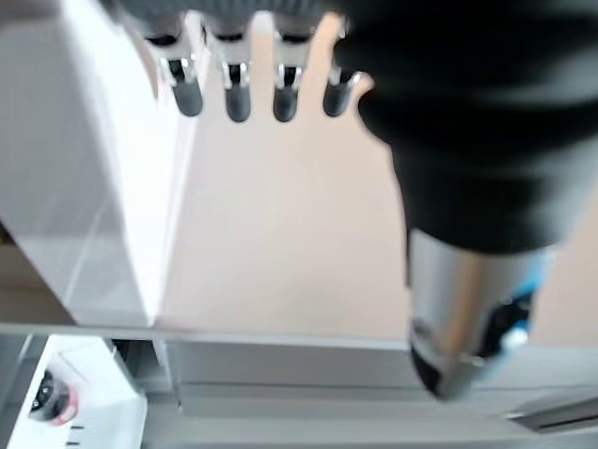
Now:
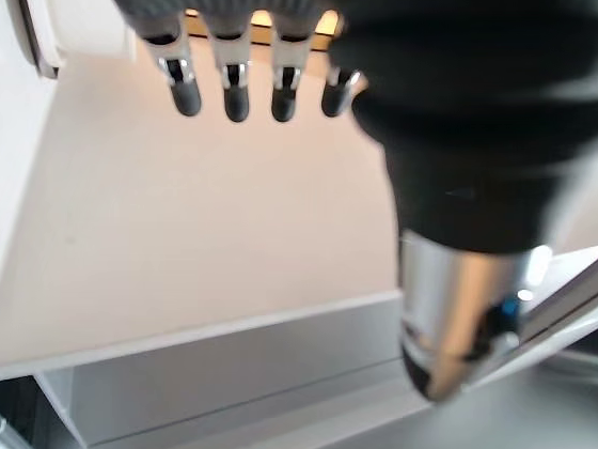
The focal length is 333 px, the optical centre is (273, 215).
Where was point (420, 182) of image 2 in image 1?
on the gripper
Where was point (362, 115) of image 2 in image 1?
on the gripper
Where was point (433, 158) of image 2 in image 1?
on the gripper
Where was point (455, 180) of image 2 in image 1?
on the gripper
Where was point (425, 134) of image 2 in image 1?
on the gripper
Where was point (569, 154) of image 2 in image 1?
on the gripper
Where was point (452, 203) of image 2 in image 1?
on the gripper
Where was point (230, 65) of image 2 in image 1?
on the gripper
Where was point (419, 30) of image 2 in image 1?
on the gripper
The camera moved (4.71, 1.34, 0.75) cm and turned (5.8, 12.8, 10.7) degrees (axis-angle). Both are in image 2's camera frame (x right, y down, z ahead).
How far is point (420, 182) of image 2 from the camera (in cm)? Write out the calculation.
In image 1: it moves with the camera, so can't triangulate
Depth ≈ 6.6 cm
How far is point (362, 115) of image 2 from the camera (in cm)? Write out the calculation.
In image 1: it moves with the camera, so can't triangulate
Depth ≈ 6.9 cm
